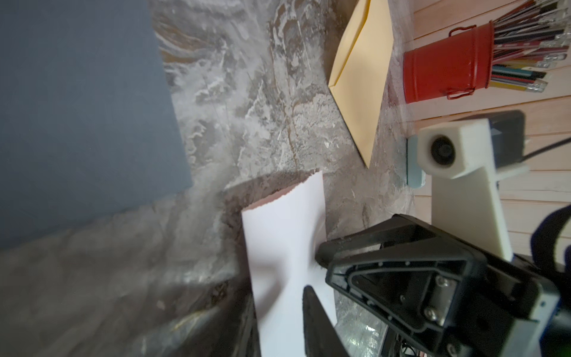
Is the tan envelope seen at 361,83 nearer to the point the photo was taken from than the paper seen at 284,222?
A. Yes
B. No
B
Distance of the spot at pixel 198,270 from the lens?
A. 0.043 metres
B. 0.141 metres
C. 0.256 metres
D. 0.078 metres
D
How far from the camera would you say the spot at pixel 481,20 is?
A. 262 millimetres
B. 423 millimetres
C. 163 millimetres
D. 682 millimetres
B
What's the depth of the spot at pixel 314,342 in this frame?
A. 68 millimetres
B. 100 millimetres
A
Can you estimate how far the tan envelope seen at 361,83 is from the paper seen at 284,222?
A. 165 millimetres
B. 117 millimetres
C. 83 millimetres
A
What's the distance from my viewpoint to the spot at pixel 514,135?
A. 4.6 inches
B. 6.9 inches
A
